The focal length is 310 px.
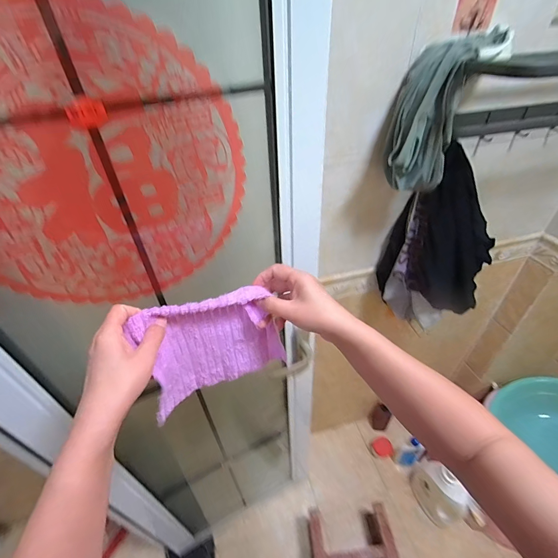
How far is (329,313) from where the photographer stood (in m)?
0.374

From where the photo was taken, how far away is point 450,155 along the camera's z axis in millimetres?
585

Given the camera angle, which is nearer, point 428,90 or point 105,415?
point 105,415

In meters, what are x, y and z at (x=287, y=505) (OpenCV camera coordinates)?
(0.032, 0.881, 1.200)

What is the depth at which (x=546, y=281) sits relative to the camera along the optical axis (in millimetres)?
970

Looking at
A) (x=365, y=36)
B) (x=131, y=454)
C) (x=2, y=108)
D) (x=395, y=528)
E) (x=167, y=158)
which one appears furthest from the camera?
(x=131, y=454)

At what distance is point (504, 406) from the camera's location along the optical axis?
1387 mm

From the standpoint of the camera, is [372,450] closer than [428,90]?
No

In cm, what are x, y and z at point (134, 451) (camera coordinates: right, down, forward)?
(-59.5, 71.1, 127.1)

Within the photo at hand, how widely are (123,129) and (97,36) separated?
7.7cm

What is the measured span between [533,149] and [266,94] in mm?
723

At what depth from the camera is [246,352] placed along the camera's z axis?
0.444 meters

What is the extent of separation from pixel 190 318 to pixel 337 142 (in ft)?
1.471

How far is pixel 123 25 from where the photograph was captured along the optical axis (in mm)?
277

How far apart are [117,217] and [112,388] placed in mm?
197

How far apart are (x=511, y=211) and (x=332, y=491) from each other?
1.198m

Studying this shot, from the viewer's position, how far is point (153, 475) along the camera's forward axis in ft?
4.161

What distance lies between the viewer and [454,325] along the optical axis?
122.5 cm

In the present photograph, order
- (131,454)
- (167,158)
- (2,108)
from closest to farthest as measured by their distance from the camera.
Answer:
(2,108), (167,158), (131,454)

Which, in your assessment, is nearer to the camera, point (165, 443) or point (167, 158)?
point (167, 158)

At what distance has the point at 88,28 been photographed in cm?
26.8

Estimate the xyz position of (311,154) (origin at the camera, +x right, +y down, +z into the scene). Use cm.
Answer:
(4.6, -17.5, 43.3)

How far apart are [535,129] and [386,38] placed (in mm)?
440
